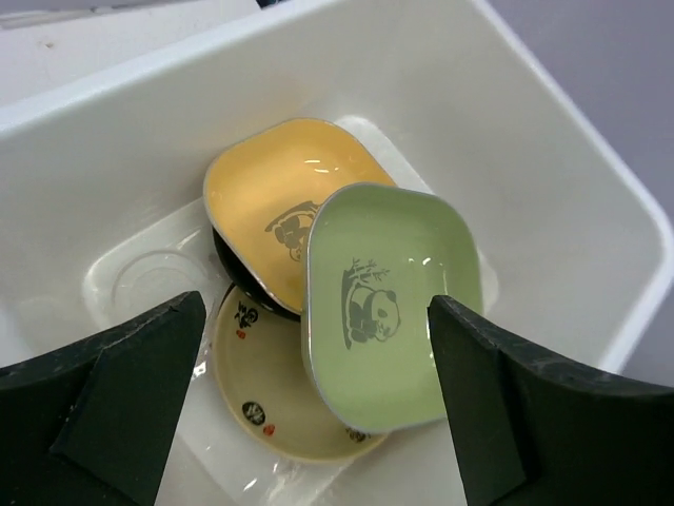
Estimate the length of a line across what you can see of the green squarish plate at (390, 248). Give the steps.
Physical size: about 14.7 cm
Edges: (386, 431), (398, 189)
Size in the image = sqrt((398 - 386)^2 + (431 - 189)^2) = 242 px
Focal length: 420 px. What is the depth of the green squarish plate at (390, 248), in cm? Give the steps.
Distance from the camera = focal length * physical size / size in the image = 420 * 14.7 / 242 = 25.5 cm
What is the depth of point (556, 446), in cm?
6.5
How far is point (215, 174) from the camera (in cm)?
28.0
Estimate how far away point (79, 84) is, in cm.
17.9
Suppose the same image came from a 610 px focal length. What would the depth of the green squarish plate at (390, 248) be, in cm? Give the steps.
Distance from the camera = focal length * physical size / size in the image = 610 * 14.7 / 242 = 37.1 cm
